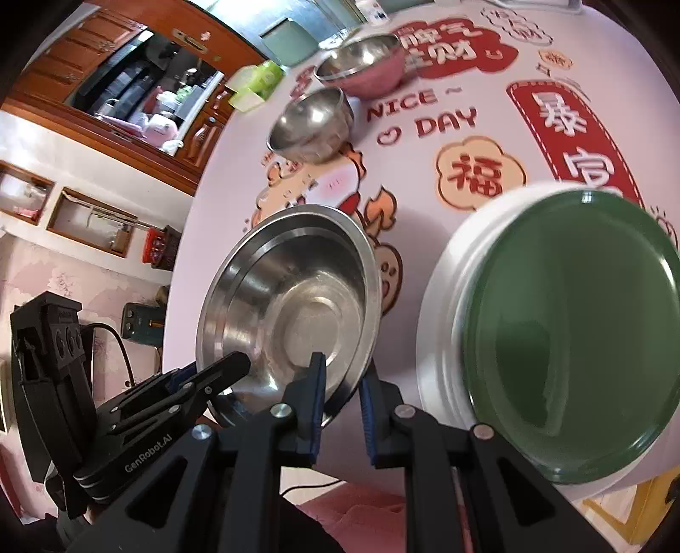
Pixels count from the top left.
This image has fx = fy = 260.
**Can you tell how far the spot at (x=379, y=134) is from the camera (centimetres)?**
Roughly 25.4 centimetres.

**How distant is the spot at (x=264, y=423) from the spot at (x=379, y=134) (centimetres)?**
Roughly 29.4 centimetres.

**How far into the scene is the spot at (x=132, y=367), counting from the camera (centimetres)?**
Roughly 119.0 centimetres.

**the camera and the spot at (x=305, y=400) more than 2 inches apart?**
Yes.

